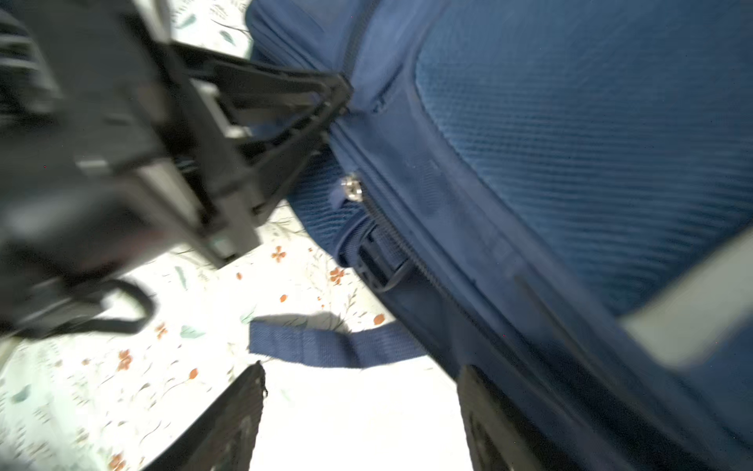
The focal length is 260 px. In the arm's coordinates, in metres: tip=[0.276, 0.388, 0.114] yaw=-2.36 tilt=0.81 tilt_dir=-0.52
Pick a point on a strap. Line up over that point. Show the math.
Strap: pixel (382, 345)
Going straight down, the gripper lands at: (399, 348)
Error right in the picture ≈ -0.012 m
Error up in the picture ≈ 0.002 m
Picture right, in the arm's axes = (cos(yaw), sin(yaw)) = (cos(-2.36), sin(-2.36)) = (-0.710, -0.704)
Picture up, in the arm's axes = (-sin(yaw), cos(yaw)) = (0.704, -0.710)
Move = error right * picture right + error up * picture up = -0.012 * (-0.710, -0.704) + 0.002 * (0.704, -0.710) = (0.010, 0.007) m
Target = tip + move = (0.276, 0.388) + (0.010, 0.007) = (0.286, 0.395) m
Length of the move = sqrt(0.010^2 + 0.007^2) = 0.012 m
Lined up before the move (within 0.02 m)? 0.012 < 0.02, so yes
